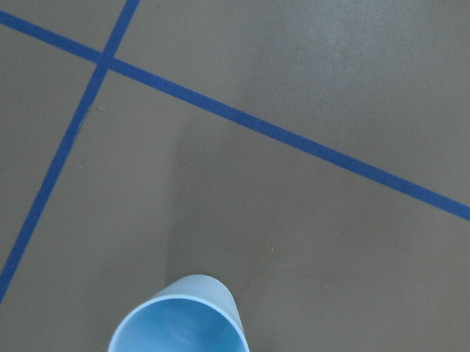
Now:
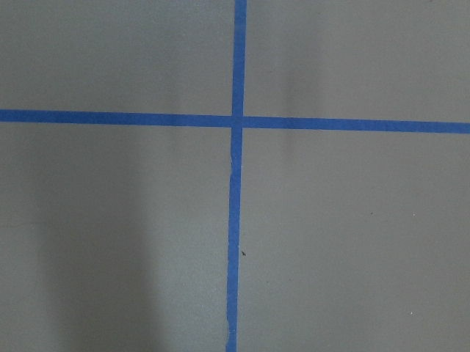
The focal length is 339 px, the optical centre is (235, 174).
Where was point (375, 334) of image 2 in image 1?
out of view
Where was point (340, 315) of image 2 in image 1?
out of view
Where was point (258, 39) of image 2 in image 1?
out of view
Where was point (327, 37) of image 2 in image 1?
out of view
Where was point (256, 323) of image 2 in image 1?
out of view
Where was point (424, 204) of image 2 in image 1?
out of view
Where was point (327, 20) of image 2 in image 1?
out of view
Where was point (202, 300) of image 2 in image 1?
out of view
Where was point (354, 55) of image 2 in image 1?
out of view
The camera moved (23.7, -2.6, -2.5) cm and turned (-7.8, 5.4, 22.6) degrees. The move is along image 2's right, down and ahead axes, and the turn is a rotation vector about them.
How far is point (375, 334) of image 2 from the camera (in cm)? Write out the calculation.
Same point in image 1: out of view, so can't triangulate
Depth: about 33.2 cm
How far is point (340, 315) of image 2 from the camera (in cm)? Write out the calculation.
Same point in image 1: out of view, so can't triangulate
Depth: about 32.6 cm
